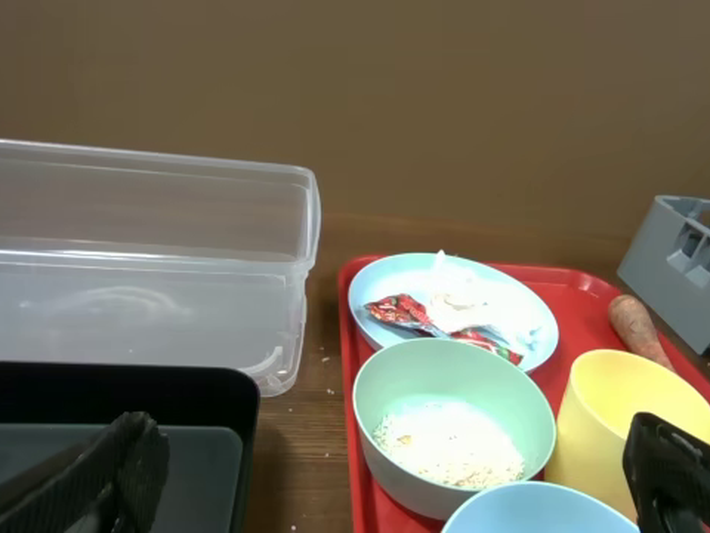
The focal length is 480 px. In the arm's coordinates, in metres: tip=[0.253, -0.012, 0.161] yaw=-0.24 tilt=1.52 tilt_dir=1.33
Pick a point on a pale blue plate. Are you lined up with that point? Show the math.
Pale blue plate: at (392, 276)
Where the gripper would land if lowered vertically: below the picture
Offset right in the picture ≈ 0.019 m
Offset up in the picture ≈ 0.337 m
Picture right, in the arm's axes = (cos(yaw), sin(yaw)) = (cos(-0.24), sin(-0.24)) = (0.971, -0.238)
Picture up, in the arm's axes = (-sin(yaw), cos(yaw)) = (0.238, 0.971)
Move = offset right × picture right + offset up × picture up = 0.019 × (0.971, -0.238) + 0.337 × (0.238, 0.971) = (0.099, 0.323) m
Target = tip + move = (0.253, -0.012) + (0.099, 0.323) = (0.352, 0.311) m
Length of the move = √(0.099² + 0.323²) = 0.338 m
Lined up (within 0.02 m)? 0.338 ≥ 0.02, so no
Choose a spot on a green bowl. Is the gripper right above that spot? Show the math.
Green bowl: at (426, 370)
Where the gripper would land if lowered vertically: below the picture
Offset right in the picture ≈ 0.043 m
Offset up in the picture ≈ 0.188 m
Picture right, in the arm's axes = (cos(yaw), sin(yaw)) = (cos(-0.24), sin(-0.24)) = (0.971, -0.238)
Picture up, in the arm's axes = (-sin(yaw), cos(yaw)) = (0.238, 0.971)
Move = offset right × picture right + offset up × picture up = 0.043 × (0.971, -0.238) + 0.188 × (0.238, 0.971) = (0.086, 0.172) m
Target = tip + move = (0.253, -0.012) + (0.086, 0.172) = (0.339, 0.160) m
Length of the move = √(0.086² + 0.172²) = 0.192 m
Lined up (within 0.02 m)? 0.192 ≥ 0.02, so no
